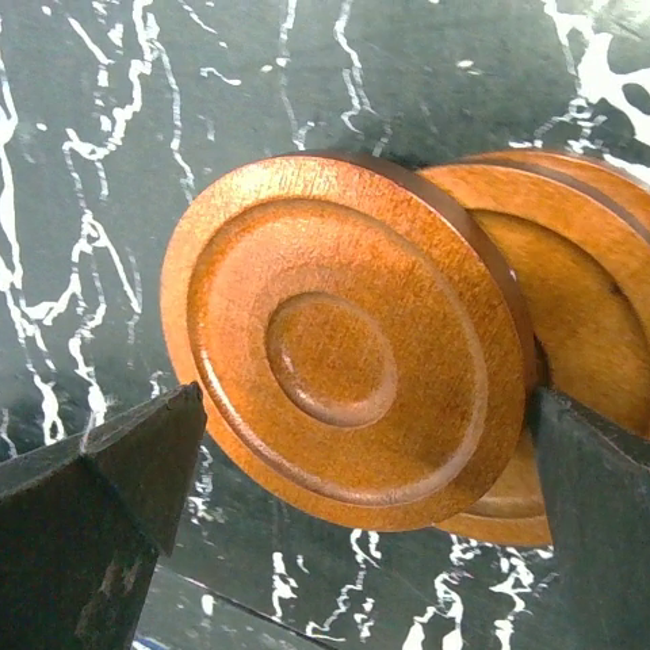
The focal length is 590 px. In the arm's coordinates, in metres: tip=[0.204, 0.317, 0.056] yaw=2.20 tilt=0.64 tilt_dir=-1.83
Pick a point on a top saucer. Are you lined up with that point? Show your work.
Top saucer: pixel (347, 359)
Going straight down, the gripper lands at: (375, 387)
Offset right in the picture ≈ -0.008 m
Offset up in the picture ≈ 0.006 m
Picture right, in the arm's axes = (cos(yaw), sin(yaw)) = (cos(2.20), sin(2.20)) = (-0.589, 0.808)
Picture up, in the arm's axes = (-sin(yaw), cos(yaw)) = (-0.808, -0.589)
Move = offset right · picture right + offset up · picture up = -0.008 · (-0.589, 0.808) + 0.006 · (-0.808, -0.589) = (0.000, -0.010) m
New position = tip + move = (0.204, 0.317) + (0.000, -0.010) = (0.204, 0.307) m
Length of the move = √(0.000² + (-0.010)²) = 0.010 m
Lined up (within 0.02 m)? 0.010 < 0.02, so yes
